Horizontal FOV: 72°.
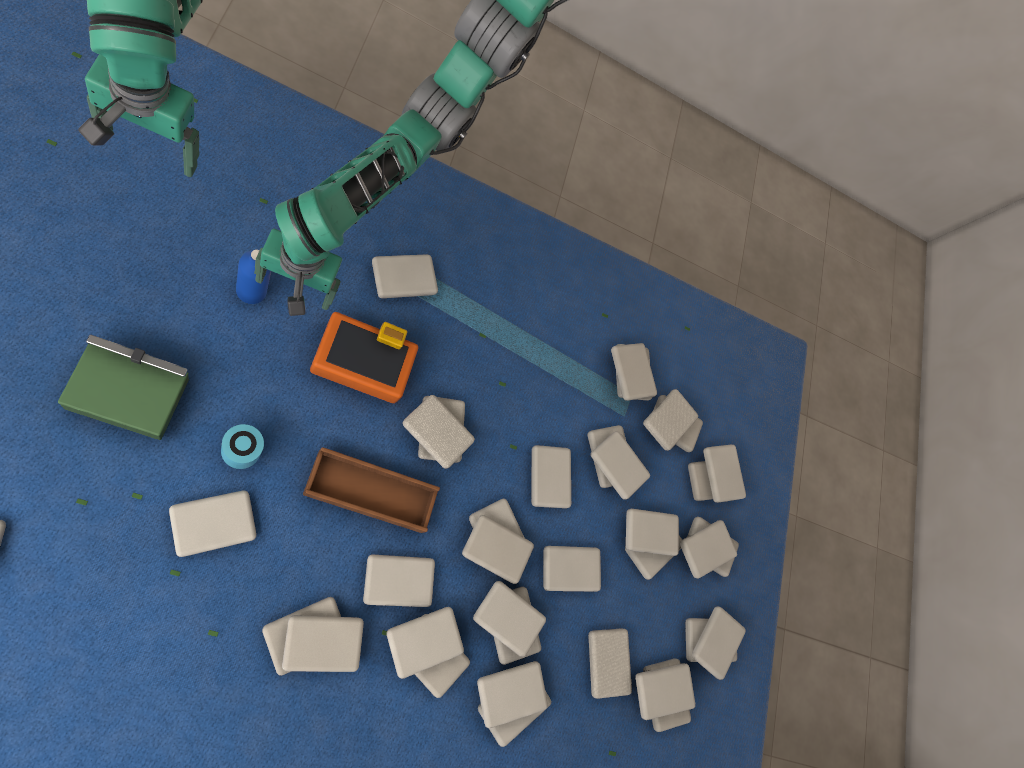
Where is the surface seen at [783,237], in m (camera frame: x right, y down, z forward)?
(1.176, -0.635, 3.028)

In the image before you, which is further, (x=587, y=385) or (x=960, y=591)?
(x=960, y=591)

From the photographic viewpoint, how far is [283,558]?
4.130 ft

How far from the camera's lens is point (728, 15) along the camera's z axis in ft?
8.473

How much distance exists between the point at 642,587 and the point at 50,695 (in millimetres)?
1096

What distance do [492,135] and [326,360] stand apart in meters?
1.538

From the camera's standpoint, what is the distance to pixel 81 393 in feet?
3.776

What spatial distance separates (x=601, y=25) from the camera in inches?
108.59

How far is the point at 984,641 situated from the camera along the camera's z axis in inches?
98.02

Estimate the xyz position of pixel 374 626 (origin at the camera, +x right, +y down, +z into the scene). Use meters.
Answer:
(-0.254, 0.448, 1.291)

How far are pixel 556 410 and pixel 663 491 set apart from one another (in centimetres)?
31.9

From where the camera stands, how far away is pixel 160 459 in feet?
4.004

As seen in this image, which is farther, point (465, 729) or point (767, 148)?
point (767, 148)

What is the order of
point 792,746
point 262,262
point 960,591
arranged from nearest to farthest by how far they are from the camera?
1. point 262,262
2. point 792,746
3. point 960,591

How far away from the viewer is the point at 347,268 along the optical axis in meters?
1.443

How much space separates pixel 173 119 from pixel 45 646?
2.732 feet

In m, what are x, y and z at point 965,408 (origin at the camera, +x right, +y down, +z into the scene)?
(1.880, 0.102, 2.897)

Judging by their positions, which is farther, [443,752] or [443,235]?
[443,235]

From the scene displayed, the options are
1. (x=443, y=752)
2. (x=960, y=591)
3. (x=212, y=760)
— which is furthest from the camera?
(x=960, y=591)

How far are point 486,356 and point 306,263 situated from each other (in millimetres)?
569

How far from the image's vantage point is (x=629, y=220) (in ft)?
8.896

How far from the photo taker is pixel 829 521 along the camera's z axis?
2.734 m

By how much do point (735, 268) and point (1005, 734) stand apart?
1.872 metres
